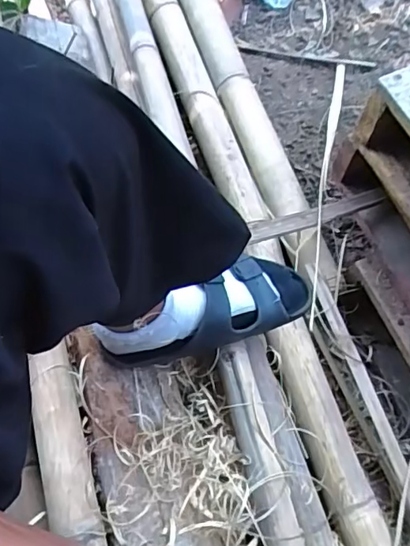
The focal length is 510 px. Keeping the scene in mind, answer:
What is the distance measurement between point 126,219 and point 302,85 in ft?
2.94

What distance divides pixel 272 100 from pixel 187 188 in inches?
32.89

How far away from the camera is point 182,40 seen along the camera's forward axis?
1.05m

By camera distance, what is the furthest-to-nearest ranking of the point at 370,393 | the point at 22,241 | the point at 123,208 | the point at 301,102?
the point at 301,102, the point at 370,393, the point at 123,208, the point at 22,241

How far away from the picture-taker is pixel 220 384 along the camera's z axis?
636mm

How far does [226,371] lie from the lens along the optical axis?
61.5cm

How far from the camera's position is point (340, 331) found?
81.5 centimetres

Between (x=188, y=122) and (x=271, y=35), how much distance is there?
291mm

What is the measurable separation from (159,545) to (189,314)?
0.24 meters

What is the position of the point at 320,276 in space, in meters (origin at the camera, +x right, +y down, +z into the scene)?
(0.185, 0.006, 0.829)

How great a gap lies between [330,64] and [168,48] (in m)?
0.34

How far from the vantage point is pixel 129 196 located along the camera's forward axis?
285mm

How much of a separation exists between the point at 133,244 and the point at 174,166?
2.55 inches

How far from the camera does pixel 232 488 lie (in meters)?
0.55

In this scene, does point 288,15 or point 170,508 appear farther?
point 288,15

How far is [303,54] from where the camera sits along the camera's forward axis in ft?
3.56

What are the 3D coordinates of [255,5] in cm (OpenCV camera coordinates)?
(10.7, -57.4, 112.2)

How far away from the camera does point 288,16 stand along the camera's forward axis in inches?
43.97

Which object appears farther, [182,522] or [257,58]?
[257,58]

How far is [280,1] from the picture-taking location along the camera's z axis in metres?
1.11

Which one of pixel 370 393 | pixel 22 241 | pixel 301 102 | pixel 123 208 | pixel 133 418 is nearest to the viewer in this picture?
pixel 22 241

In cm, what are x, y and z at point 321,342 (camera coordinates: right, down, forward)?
(19.8, 11.9, 87.1)

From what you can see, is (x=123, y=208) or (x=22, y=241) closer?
(x=22, y=241)
